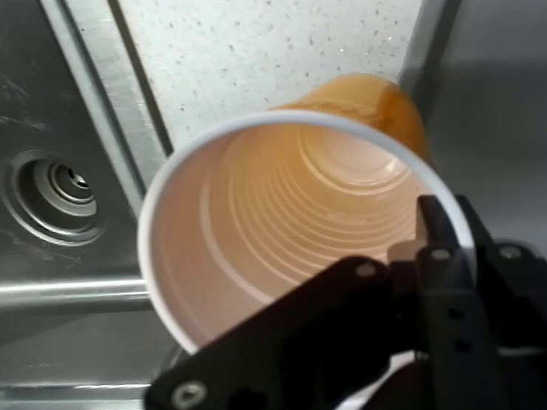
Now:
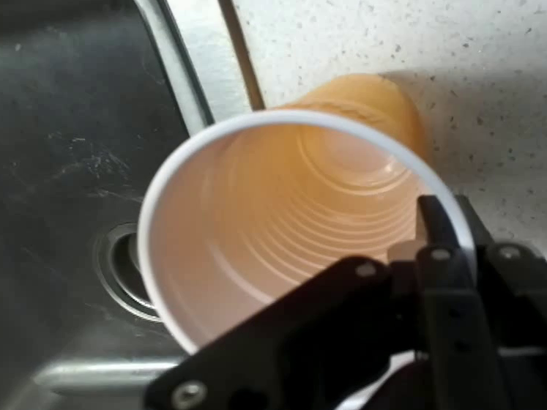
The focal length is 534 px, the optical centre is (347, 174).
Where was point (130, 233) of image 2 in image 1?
[33, 161]
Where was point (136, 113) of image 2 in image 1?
[30, 40]
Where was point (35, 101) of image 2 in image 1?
out of view
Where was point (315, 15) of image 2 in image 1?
out of view
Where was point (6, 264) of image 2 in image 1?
out of view
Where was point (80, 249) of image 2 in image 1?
out of view
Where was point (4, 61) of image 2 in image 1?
out of view
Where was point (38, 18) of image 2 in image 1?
out of view
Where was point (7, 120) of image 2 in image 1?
out of view
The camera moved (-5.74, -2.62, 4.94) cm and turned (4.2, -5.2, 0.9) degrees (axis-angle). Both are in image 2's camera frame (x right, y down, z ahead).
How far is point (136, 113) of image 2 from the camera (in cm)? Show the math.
Same point in image 1: (30, 40)
Lens distortion: small
Corrected for the turn = (30, 40) rotated by (-4.2, 5.2, -0.9) degrees = (95, 91)
Shift in x = 95 - 136 = -41 px
Pixels from centre = 95 - 347 = -252 px
Depth = (focal length * move right - pixels from centre * move ahead) / shift = (534 * (-5.74) - (-252) * 4.94) / (-41) = (-3065.16 - (-1244.88)) / (-41) = -1820.28 / (-41) = 44.4 cm
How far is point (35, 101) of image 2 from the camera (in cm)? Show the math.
Same point in image 1: out of view, so can't triangulate
Depth by eye ~ 45.7 cm
